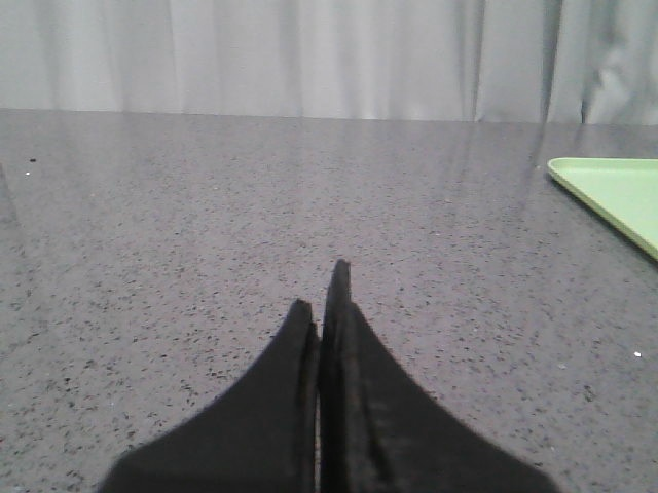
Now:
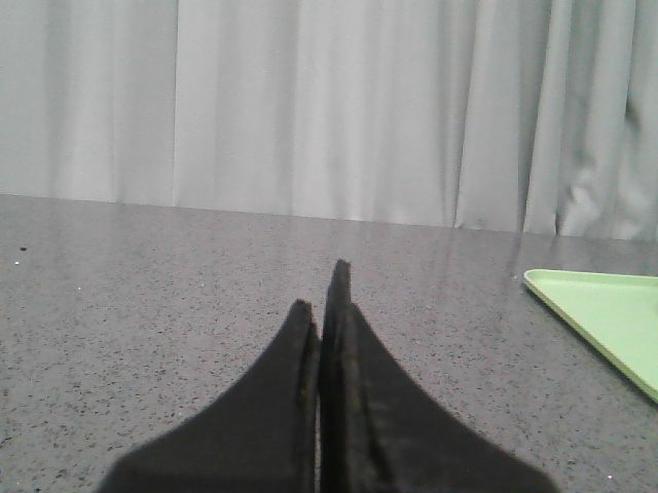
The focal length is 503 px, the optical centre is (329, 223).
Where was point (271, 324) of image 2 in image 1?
[287, 223]
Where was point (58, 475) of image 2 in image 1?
[86, 367]
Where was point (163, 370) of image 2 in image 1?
[183, 268]
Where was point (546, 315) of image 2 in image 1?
[571, 203]
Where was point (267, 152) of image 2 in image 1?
[273, 49]
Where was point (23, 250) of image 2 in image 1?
[32, 161]
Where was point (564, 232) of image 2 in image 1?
[591, 120]
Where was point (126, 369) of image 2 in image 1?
[146, 268]
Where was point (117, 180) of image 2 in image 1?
[120, 87]
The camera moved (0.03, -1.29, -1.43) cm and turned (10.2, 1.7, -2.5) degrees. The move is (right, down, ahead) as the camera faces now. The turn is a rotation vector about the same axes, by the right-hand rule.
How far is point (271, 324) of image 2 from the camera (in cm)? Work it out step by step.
In image 1: (287, 223)
Lens distortion: small
Corrected for the turn = (287, 223) rotated by (-10.2, -1.7, 2.5) degrees = (269, 311)
Shift in y = 311 - 324 = -13 px
Pixels from centre = 311 - 223 = 88 px
Depth = (focal length × move down - pixels from centre × move ahead) / shift = (503 × (-1.29) - 88 × (-1.43)) / (-13) = (-648.87 - (-125.84)) / (-13) = -523.03 / (-13) = 40.2 cm
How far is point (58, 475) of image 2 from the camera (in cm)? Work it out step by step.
In image 1: (86, 367)
Lens distortion: small
Corrected for the turn = (86, 367) rotated by (-10.2, -1.7, 2.5) degrees = (41, 461)
Shift in x = 41 - 58 = -17 px
Pixels from centre = 41 - 329 = -288 px
Depth = (focal length × move right - pixels from centre × move ahead) / shift = (503 × 0.03 - (-288) × (-1.43)) / (-17) = (15.09 - 411.84) / (-17) = -396.75 / (-17) = 23.3 cm
